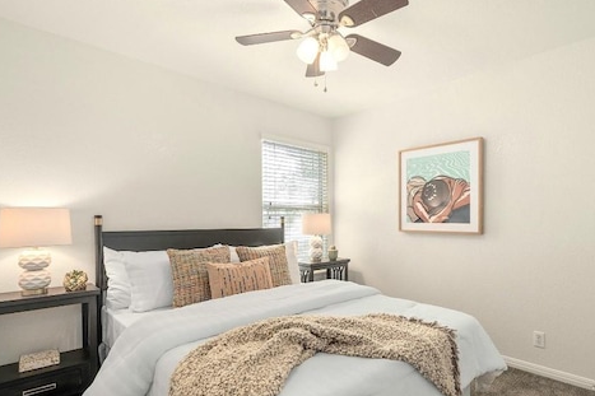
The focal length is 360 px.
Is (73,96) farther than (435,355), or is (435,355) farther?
(73,96)

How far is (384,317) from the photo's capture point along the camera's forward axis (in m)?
2.00

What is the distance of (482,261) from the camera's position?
10.0 feet

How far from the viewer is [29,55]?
283 cm

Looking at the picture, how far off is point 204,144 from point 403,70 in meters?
1.94

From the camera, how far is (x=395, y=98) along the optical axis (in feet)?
12.6

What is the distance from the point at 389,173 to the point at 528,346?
2.10m

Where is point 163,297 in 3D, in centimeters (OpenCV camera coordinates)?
(-93, 71, 267)

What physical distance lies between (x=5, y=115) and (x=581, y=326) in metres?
4.31

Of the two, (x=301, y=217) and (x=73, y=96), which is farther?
(x=301, y=217)

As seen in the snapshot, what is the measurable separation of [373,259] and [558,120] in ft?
7.28

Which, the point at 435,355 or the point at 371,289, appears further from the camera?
the point at 371,289

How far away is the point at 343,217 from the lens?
4.43 m

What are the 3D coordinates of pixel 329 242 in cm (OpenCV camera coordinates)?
(42, 57, 454)

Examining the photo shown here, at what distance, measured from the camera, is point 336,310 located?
224 cm

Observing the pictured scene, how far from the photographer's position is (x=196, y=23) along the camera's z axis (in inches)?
102

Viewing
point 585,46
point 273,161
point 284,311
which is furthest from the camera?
point 273,161

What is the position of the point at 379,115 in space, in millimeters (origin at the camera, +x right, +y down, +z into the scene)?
(934, -919, 4073)

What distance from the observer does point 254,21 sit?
8.25 feet

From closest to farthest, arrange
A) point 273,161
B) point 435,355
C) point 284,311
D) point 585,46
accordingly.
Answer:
1. point 435,355
2. point 284,311
3. point 585,46
4. point 273,161

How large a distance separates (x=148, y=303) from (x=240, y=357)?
54.1 inches

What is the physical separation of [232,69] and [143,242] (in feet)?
5.37

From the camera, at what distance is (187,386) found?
139cm
